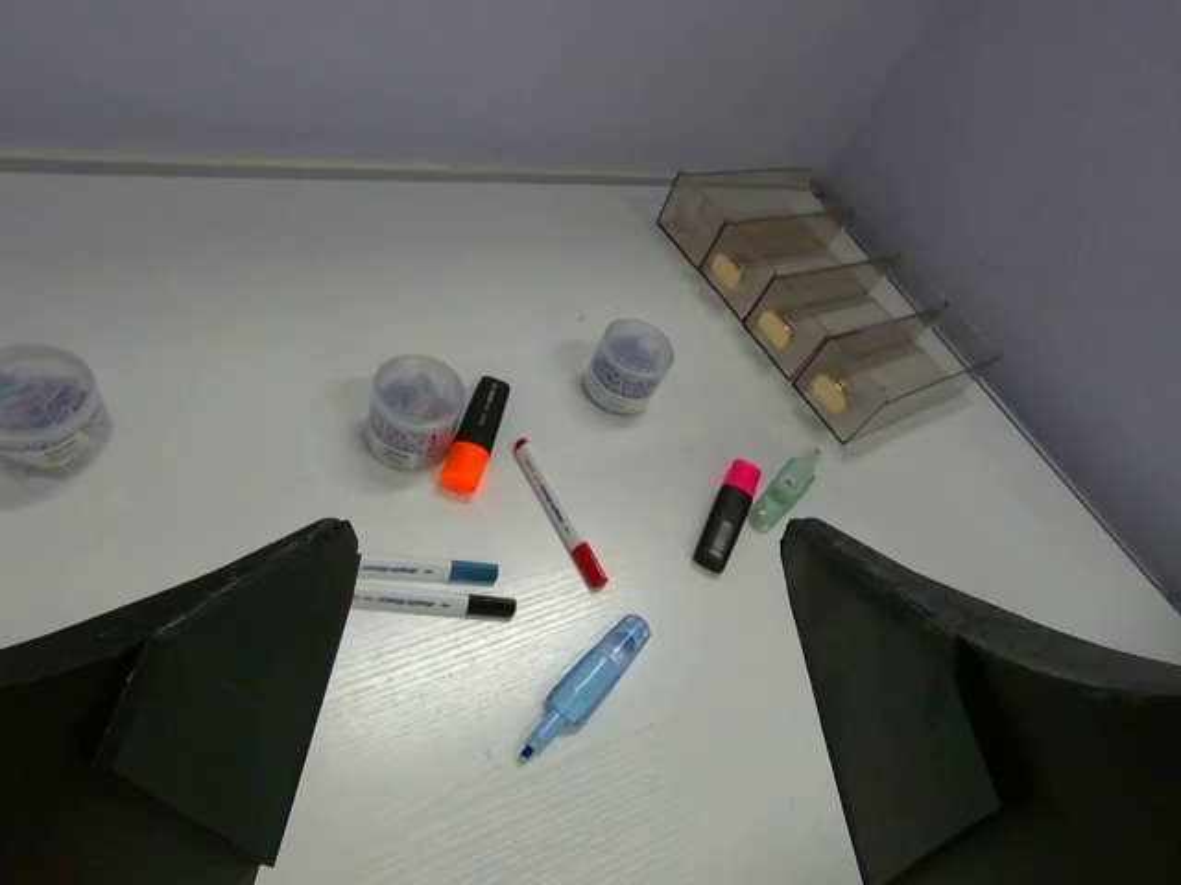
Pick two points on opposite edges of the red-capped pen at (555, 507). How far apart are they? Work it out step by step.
Physical span: about 12.3 cm
Opposite edges: (517, 439), (600, 587)
Span in pixels = sqrt((600 - 517)^2 + (587 - 439)^2) = 170 px
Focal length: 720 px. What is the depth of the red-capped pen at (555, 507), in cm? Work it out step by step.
Depth = focal length * physical span / span in pixels = 720 * 12.3 / 170 = 52.1 cm
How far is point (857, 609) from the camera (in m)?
0.109
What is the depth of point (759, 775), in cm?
44.2
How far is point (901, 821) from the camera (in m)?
0.095
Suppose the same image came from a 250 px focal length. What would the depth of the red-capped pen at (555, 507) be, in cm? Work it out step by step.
Depth = focal length * physical span / span in pixels = 250 * 12.3 / 170 = 18.1 cm
